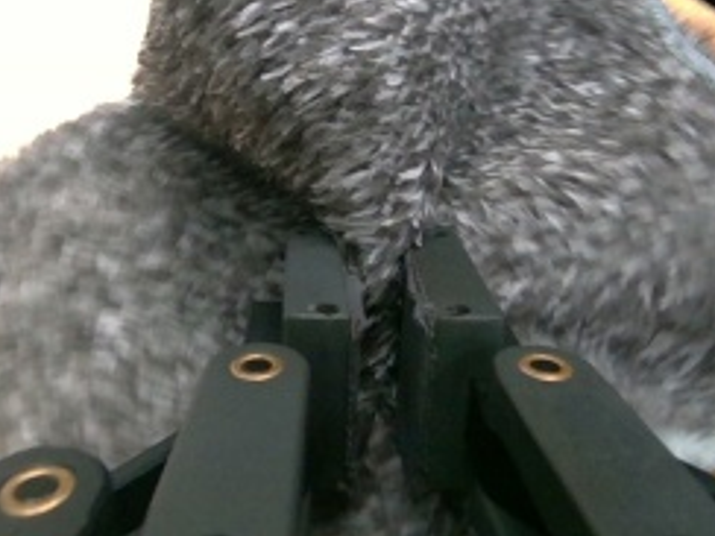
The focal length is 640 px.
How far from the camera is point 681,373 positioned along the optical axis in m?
0.111

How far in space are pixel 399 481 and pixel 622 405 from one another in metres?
0.037

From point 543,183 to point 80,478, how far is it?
0.089m

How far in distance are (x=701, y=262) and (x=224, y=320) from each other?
0.080 meters

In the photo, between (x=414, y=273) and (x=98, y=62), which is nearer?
(x=414, y=273)

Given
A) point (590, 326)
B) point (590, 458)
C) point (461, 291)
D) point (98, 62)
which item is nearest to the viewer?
point (590, 458)

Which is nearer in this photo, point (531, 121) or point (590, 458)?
point (590, 458)

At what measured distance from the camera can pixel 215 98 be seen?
108 mm

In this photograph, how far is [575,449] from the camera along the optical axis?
6.3 cm

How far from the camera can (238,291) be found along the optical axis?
0.108 meters

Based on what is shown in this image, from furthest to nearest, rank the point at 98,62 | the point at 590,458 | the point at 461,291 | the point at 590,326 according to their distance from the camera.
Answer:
the point at 98,62, the point at 590,326, the point at 461,291, the point at 590,458

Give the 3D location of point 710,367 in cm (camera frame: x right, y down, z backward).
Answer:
(6.0, 1.7, -11.1)

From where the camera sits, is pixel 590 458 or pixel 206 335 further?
pixel 206 335

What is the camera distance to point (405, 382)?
94mm

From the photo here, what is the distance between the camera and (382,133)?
10.0 cm

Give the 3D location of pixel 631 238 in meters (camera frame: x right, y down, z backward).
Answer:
(0.046, -0.005, -0.110)

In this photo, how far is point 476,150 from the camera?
117 millimetres

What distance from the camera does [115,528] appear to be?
2.43 inches

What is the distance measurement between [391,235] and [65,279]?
5.7cm

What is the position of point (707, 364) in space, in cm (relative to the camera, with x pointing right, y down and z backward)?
(6.0, 1.7, -11.1)

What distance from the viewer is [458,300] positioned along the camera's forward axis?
0.283 feet

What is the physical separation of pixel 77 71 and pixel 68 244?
220 mm
